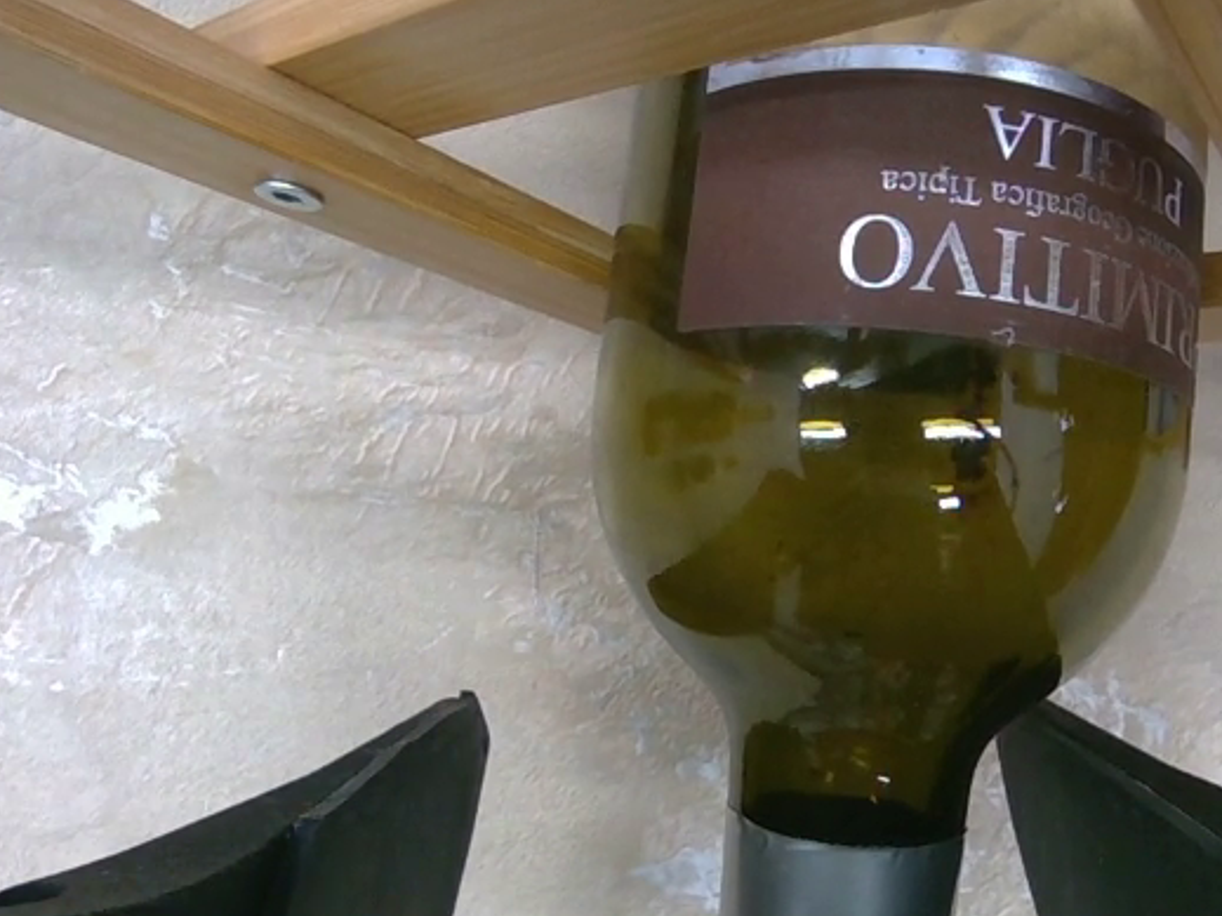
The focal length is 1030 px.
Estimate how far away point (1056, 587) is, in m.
0.109
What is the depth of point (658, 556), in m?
0.116
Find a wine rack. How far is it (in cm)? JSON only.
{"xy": [549, 1], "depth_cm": 8.9}
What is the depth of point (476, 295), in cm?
20.6
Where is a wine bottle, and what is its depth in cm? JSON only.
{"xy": [902, 333], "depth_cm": 10.0}
